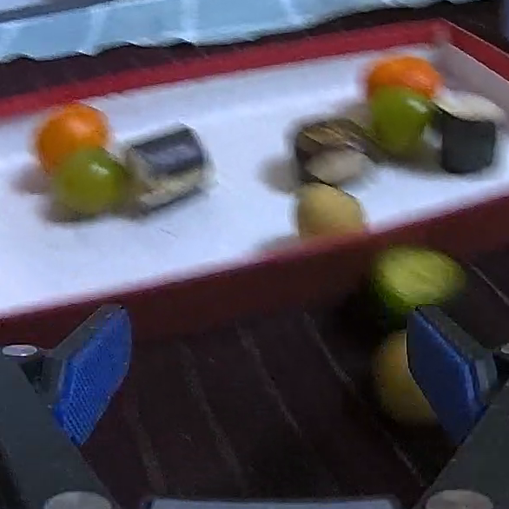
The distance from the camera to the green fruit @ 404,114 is 31cm.
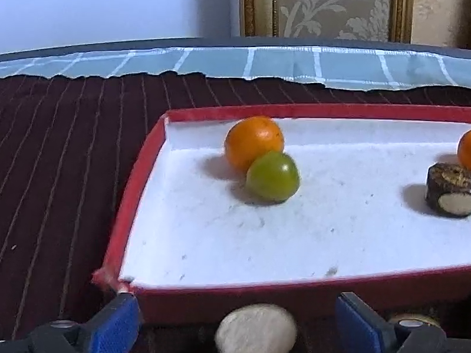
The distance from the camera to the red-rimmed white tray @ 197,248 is 26cm.
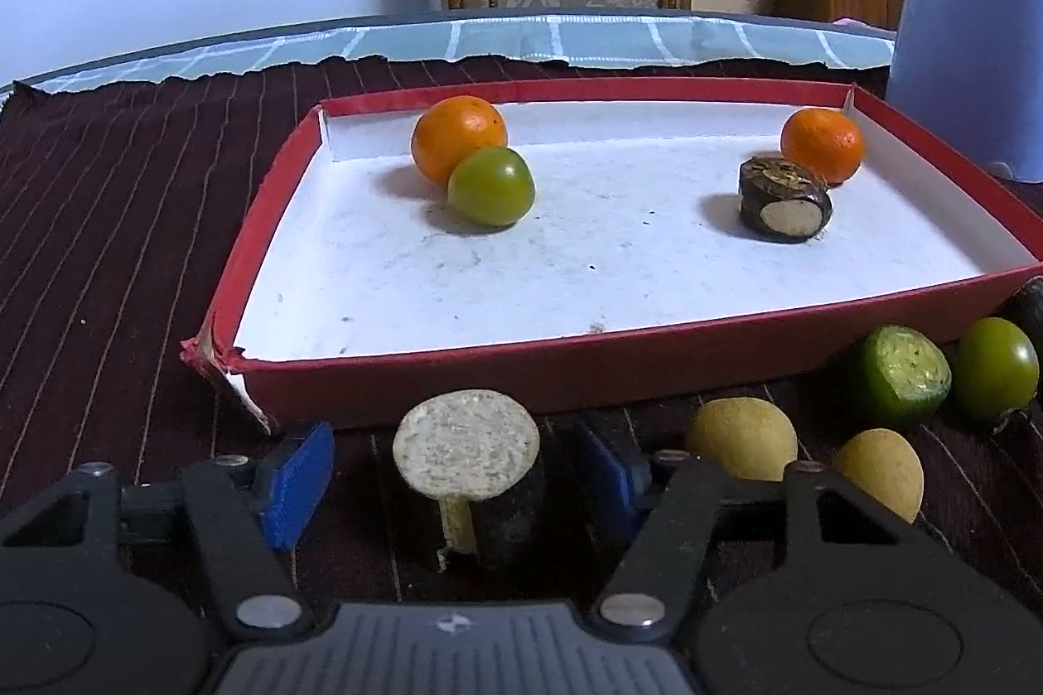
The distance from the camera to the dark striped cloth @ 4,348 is 21cm.
